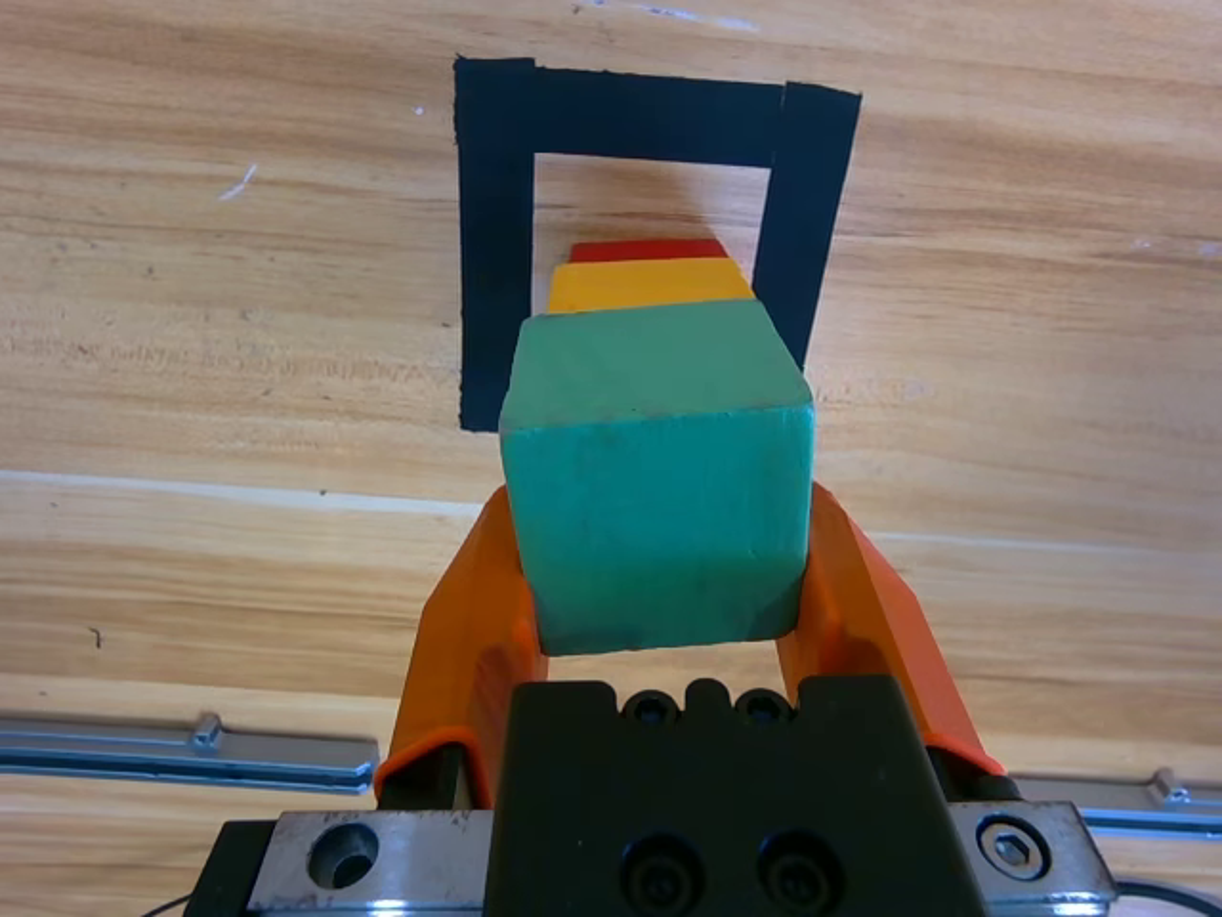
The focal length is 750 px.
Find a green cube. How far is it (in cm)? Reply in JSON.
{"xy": [659, 480], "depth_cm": 10.0}
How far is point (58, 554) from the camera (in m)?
0.26
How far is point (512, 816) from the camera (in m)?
0.07
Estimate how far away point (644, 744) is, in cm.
7.4
